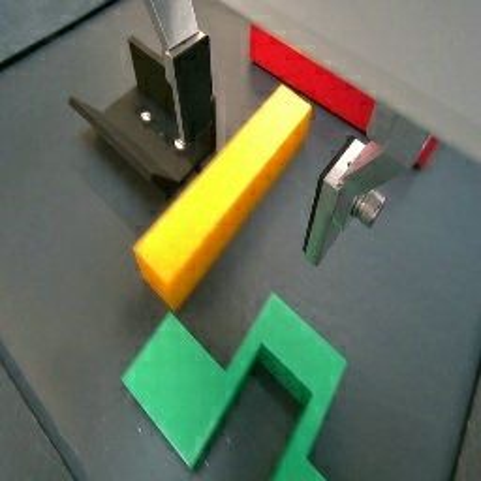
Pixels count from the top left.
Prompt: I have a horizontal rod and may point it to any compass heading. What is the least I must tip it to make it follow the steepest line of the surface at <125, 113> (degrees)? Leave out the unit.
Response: 1

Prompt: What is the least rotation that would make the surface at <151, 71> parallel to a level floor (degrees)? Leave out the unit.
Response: 88

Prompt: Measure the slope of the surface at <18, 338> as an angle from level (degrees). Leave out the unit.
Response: 0

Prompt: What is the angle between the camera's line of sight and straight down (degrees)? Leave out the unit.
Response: 33

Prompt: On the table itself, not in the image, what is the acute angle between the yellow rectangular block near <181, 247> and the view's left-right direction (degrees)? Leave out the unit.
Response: 51

